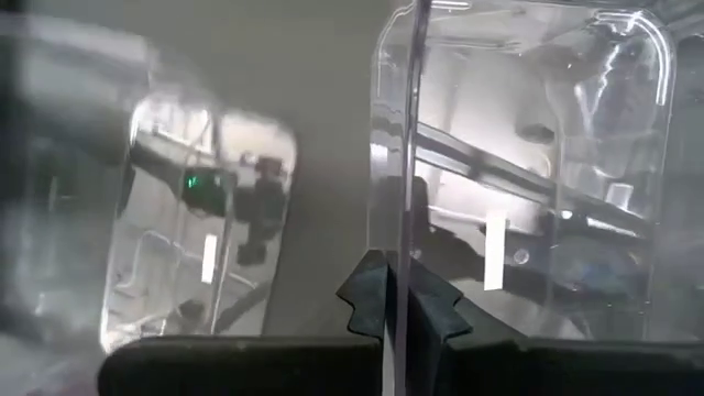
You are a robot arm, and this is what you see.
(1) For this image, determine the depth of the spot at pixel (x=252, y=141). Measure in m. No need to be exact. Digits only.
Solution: 0.26
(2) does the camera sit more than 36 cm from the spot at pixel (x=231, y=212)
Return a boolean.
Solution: False
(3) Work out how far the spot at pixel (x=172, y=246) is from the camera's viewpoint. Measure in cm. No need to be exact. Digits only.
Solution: 28
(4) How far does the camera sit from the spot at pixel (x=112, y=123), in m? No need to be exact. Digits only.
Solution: 0.30
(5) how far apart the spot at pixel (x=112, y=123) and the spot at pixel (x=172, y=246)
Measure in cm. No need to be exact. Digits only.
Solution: 12
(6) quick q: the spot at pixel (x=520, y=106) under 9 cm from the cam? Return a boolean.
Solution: False
